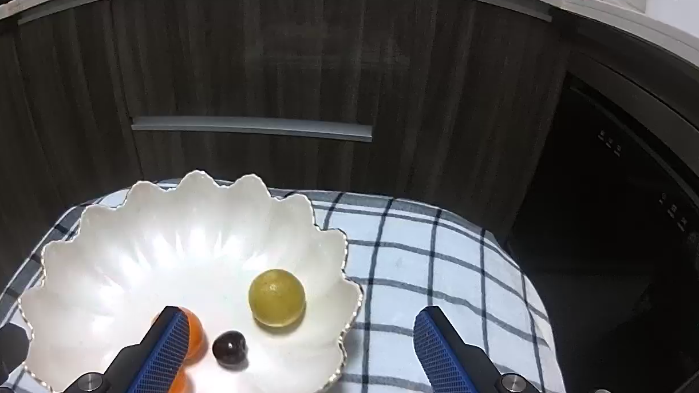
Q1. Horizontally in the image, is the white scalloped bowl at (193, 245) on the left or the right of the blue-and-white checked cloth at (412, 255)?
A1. left

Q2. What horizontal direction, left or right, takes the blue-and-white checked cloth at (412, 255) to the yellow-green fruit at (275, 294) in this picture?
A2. left

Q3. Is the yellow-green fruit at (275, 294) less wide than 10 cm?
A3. yes

